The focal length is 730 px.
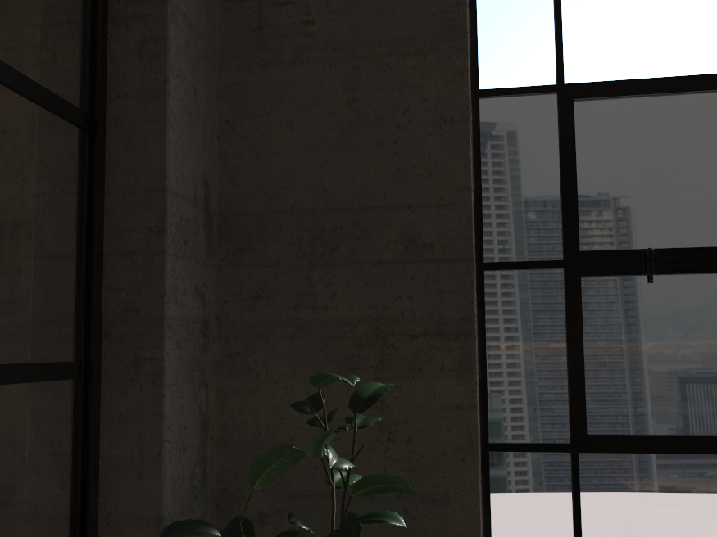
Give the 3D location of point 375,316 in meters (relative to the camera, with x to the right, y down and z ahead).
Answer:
(0.06, 0.17, 2.53)

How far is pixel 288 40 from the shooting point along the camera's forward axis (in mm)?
2688

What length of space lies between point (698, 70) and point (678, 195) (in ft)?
1.44

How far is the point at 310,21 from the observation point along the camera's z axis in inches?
106

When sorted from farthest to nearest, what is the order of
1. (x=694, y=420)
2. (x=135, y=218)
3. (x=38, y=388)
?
(x=694, y=420), (x=135, y=218), (x=38, y=388)

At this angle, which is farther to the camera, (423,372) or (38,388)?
(423,372)

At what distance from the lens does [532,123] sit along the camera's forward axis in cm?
259

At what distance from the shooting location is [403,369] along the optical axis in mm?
2496

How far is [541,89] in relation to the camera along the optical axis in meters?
2.59

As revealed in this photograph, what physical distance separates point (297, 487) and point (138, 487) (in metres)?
0.58

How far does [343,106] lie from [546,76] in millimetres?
729

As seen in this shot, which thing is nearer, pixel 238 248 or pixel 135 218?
pixel 135 218

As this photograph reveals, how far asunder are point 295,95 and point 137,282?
0.92m

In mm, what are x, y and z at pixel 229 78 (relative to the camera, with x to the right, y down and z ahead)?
(-482, -708, 2708)

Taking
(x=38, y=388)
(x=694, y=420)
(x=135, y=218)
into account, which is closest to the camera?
(x=38, y=388)

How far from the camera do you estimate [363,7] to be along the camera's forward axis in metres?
2.66

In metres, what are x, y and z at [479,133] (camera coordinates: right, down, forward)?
(0.43, -0.48, 2.59)

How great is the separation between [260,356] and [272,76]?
3.37 feet

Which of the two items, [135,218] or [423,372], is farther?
[423,372]

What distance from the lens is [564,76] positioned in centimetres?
259

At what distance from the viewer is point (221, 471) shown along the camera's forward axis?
101 inches

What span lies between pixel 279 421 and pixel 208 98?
1.18 meters

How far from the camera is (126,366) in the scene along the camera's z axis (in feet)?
7.18
